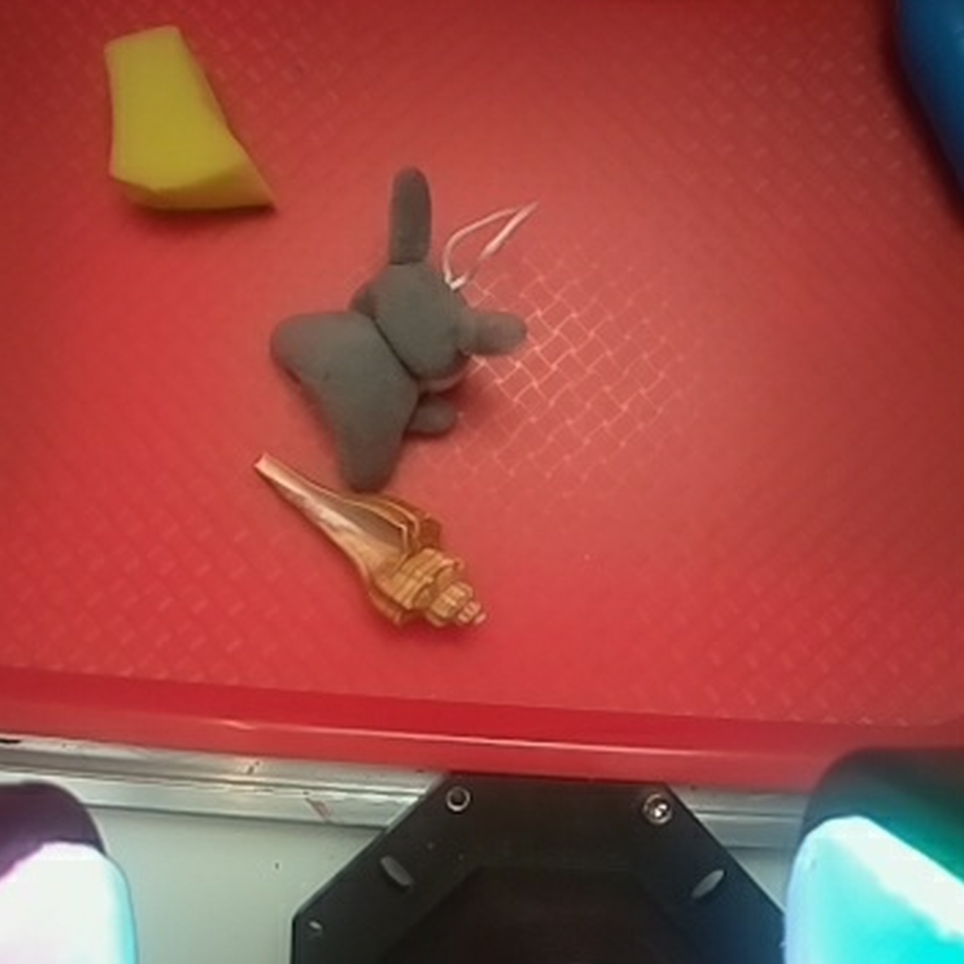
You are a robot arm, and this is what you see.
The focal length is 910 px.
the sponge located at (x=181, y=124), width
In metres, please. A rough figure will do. 0.04 metres
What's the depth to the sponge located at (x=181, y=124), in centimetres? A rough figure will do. 27 centimetres
